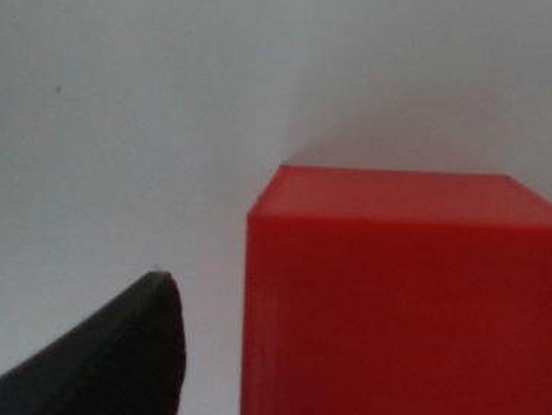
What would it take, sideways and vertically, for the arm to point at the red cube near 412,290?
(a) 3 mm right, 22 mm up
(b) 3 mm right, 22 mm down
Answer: (a) 3 mm right, 22 mm up
